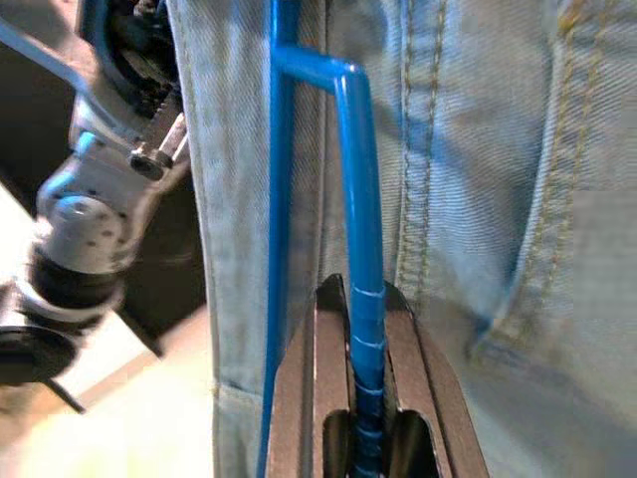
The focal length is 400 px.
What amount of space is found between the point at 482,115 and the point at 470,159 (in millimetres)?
11

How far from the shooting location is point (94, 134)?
0.195m

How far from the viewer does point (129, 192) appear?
0.739ft

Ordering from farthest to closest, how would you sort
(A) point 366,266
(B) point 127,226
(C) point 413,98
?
(B) point 127,226 → (C) point 413,98 → (A) point 366,266

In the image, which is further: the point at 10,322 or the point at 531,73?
the point at 10,322

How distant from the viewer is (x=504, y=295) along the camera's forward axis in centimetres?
11.9

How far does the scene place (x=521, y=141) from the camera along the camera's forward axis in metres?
0.100

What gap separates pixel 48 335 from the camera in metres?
0.276

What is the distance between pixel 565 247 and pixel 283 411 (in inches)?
3.43

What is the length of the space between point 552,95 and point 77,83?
0.167 metres

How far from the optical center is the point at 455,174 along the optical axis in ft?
0.352

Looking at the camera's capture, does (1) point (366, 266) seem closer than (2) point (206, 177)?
Yes

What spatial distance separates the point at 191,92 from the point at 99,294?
0.205 m

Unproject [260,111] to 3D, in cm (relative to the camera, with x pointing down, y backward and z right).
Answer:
(-3.6, -11.7, -1.7)

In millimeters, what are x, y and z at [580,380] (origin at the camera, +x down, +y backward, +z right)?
(47, -127, 84)

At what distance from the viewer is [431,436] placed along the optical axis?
6.3 centimetres

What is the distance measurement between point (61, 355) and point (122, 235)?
111mm

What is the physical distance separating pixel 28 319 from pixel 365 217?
0.293 metres

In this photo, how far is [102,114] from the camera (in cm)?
17.3

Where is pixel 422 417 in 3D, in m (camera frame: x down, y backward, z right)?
(0.030, -0.065, 0.017)

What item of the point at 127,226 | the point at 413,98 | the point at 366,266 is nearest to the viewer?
the point at 366,266

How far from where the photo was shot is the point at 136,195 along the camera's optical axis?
22.9 cm

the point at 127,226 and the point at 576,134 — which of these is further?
the point at 127,226
